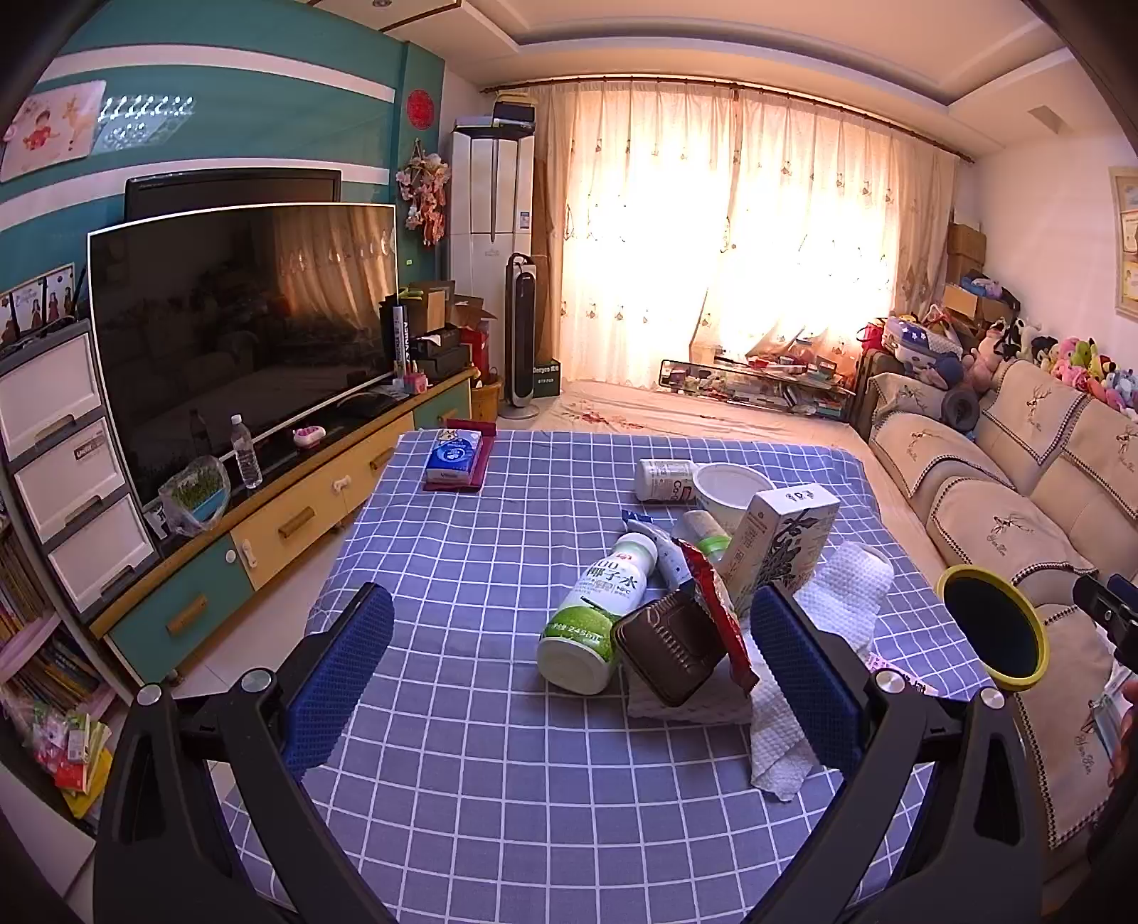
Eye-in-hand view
Would pulling the patterned carton at (778, 544) to the left bring it closer to the centre of the photo?
yes
Would a person facing the camera need to reach to their left to get the white paper towel at (849, 590)?
yes
Suppose two copies of the patterned carton at (778, 544) slid sideways at the same speed in opposite directions. Which way, right or left, is the one that exits the photo first going?
right
Should a rope on the white paper towel at (849, 590) be pulled rightwards to centre it in the frame?
no
